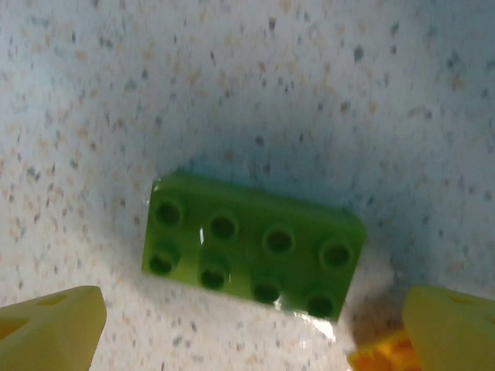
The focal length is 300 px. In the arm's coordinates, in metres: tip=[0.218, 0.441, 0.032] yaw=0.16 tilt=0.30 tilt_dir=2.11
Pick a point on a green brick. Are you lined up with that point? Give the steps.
Green brick: at (260, 246)
Where the gripper would land: (253, 301)
Offset right in the picture ~ 0.002 m
Offset up in the picture ~ 0.018 m
Picture right, in the arm's axes = (cos(yaw), sin(yaw)) = (cos(0.16), sin(0.16)) = (0.987, 0.159)
Picture up, in the arm's axes = (-sin(yaw), cos(yaw)) = (-0.159, 0.987)
Move = offset right * picture right + offset up * picture up = 0.002 * (0.987, 0.159) + 0.018 * (-0.159, 0.987) = (-0.001, 0.018) m
Goal = tip + move = (0.218, 0.441) + (-0.001, 0.018) = (0.217, 0.459) m
Distance to move = sqrt((-0.001)**2 + 0.018**2) = 0.018 m
Lined up (within 0.02 m)? 0.018 < 0.02, so yes
